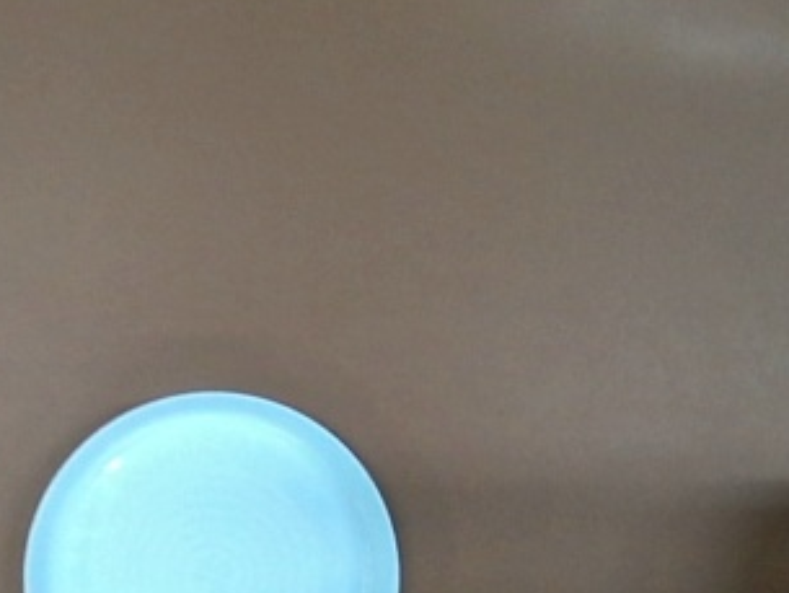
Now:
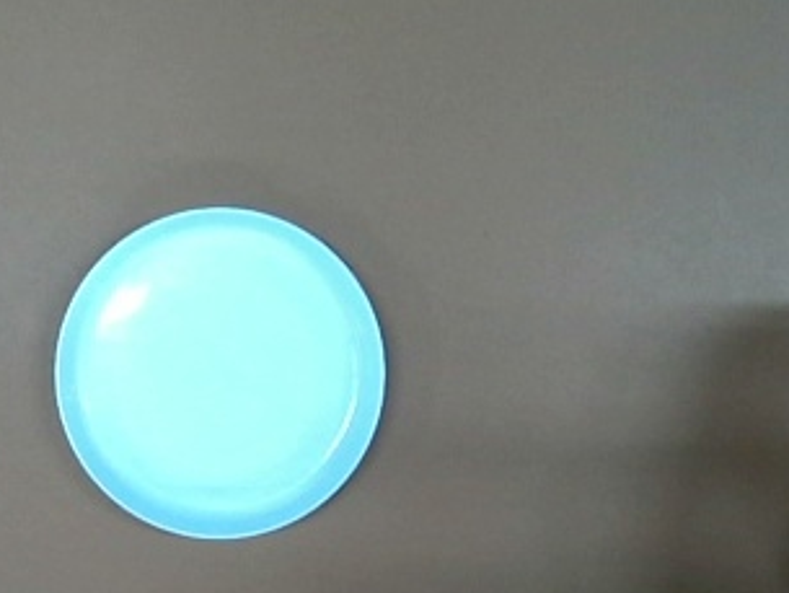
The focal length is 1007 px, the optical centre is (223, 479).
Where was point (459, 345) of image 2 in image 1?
[474, 533]
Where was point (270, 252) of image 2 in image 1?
[265, 437]
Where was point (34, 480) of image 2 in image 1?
out of view
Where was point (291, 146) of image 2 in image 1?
[285, 320]
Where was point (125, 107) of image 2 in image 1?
[100, 280]
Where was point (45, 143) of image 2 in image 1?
[11, 320]
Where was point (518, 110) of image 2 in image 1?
[529, 279]
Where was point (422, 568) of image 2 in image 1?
out of view
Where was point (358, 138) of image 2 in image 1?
[358, 311]
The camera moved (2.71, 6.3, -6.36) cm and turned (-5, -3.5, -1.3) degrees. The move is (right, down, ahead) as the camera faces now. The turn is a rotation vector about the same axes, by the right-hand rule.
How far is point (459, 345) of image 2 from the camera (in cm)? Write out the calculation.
Match in image 1: (474, 533)
Lens distortion: small
Corrected for the turn = (474, 533) rotated by (5, 3.5, 1.3) degrees = (540, 452)
Shift in y = 452 - 345 = 107 px
Pixels from centre = 452 - 479 = -27 px
Depth = (focal length · move down - pixels from centre · move ahead) / shift = (1007 · 6.3 - (-27) · (-6.36)) / 107 = (6344.1 - 171.72) / 107 = 6172.38 / 107 = 57.7 cm
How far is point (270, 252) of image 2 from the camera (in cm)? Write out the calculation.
Match in image 1: (265, 437)
Lens distortion: small
Corrected for the turn = (265, 437) rotated by (5, 3.5, 1.3) degrees = (329, 350)
Shift in y = 350 - 252 = 98 px
Pixels from centre = 350 - 479 = -129 px
Depth = (focal length · move down - pixels from centre · move ahead) / shift = (1007 · 6.3 - (-129) · (-6.36)) / 98 = (6344.1 - 820.44) / 98 = 5523.66 / 98 = 56.4 cm
